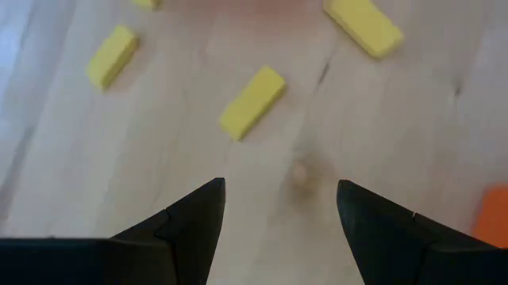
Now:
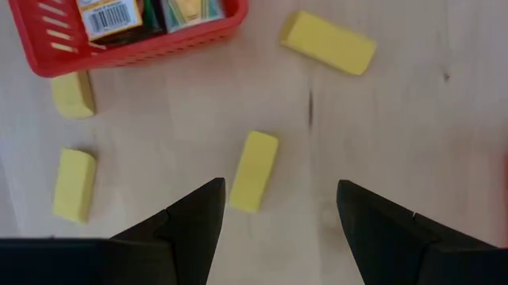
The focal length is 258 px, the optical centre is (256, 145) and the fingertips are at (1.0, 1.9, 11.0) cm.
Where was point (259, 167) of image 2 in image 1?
[257, 98]
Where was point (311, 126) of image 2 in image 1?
[320, 85]
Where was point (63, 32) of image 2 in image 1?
out of view
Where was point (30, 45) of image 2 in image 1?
out of view
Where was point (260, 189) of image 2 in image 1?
[250, 119]
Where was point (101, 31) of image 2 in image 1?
out of view
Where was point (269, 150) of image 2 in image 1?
[273, 87]
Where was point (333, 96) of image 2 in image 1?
[349, 69]
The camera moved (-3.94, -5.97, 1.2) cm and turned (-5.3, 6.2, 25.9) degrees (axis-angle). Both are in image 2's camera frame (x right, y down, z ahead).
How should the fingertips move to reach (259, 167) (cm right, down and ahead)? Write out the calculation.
In image 1: (257, 98)
Lens distortion: small
With the camera's turn undone = (257, 98) rotated by (5.3, -6.2, -25.9) degrees = (203, 84)
Parallax in y = 84 - 167 = -83 px
Pixels from centre = 84 - 145 = -61 px
Depth = (focal length * move down - pixels from centre * move ahead) / parallax = (258 * (-5.97) - (-61) * 1.2) / (-83) = (-1540.26 - (-73.2)) / (-83) = -1467.06 / (-83) = 17.7 cm
Right of the camera = (x - centre x) * depth / focal length = (259 - 256) * 17.7 / 258 = 0.2 cm
Down from the camera = (y - centre y) * depth / focal length = (167 - 145) * 17.7 / 258 = 1.5 cm
From the fingertips = (right, down, depth) - fingertips = (0.2, 1.5, 17.7) - (1.0, 1.9, 11.0) = (-0.8, -0.4, 6.7) cm
If I closed now, would that point be between the fingertips? no
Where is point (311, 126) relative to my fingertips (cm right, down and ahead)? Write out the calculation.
In image 1: (320, 85)
Lens distortion: small
With the camera's turn undone = (320, 85) rotated by (5.3, -6.2, -25.9) degrees = (255, 45)
Parallax in y = 45 - 126 = -81 px
Pixels from centre = 45 - 145 = -100 px
Depth = (focal length * move down - pixels from centre * move ahead) / parallax = (258 * (-5.97) - (-100) * 1.2) / (-81) = (-1540.26 - (-120)) / (-81) = -1420.26 / (-81) = 17.5 cm
Right of the camera = (x - centre x) * depth / focal length = (311 - 256) * 17.5 / 258 = 3.7 cm
Down from the camera = (y - centre y) * depth / focal length = (126 - 145) * 17.5 / 258 = -1.3 cm
From the fingertips = (right, down, depth) - fingertips = (3.7, -1.3, 17.5) - (1.0, 1.9, 11.0) = (2.7, -3.2, 6.5) cm
If I closed now, would that point be between the fingertips? no
